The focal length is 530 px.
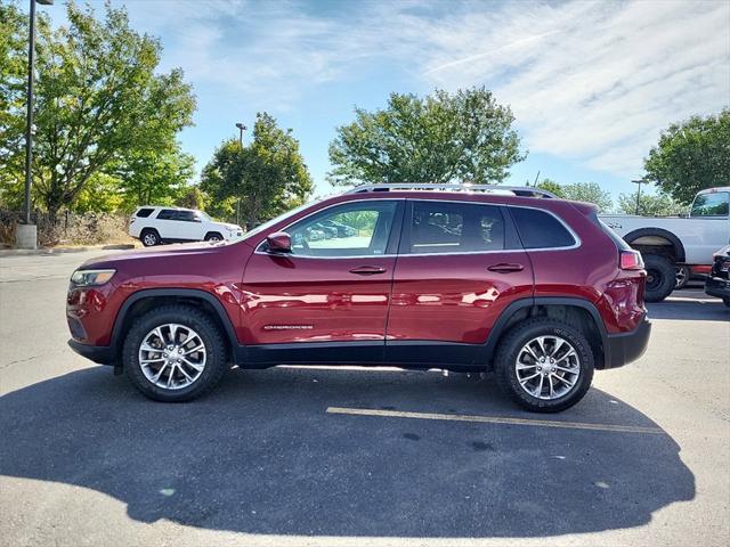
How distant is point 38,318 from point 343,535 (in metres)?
6.68

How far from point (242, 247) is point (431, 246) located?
155cm

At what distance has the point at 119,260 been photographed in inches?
169

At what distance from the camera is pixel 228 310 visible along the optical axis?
4.21 m

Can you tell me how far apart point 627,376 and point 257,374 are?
12.7 feet

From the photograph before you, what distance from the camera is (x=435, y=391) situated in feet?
15.9

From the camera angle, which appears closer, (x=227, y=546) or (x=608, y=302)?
(x=227, y=546)

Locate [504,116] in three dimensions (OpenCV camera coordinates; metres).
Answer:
(9.27, -10.41, 34.84)

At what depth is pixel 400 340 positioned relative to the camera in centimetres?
423

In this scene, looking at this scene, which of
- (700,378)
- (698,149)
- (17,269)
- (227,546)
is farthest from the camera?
(698,149)

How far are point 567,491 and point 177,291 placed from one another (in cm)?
312

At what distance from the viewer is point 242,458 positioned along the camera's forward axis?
10.9ft

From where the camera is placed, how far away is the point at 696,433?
13.3 feet

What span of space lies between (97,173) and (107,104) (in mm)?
6362

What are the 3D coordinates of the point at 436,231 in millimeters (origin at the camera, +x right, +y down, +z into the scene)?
(592, -346, 4363)

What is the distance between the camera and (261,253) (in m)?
4.24

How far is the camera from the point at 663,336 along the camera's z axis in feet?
25.4

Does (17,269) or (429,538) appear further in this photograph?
(17,269)

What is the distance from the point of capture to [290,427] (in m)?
3.85

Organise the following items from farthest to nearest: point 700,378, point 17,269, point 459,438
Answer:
point 17,269 → point 700,378 → point 459,438

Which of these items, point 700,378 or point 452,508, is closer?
point 452,508

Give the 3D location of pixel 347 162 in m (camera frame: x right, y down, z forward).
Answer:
(-1.26, -7.93, 37.47)

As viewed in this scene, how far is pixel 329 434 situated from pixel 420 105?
33353 mm
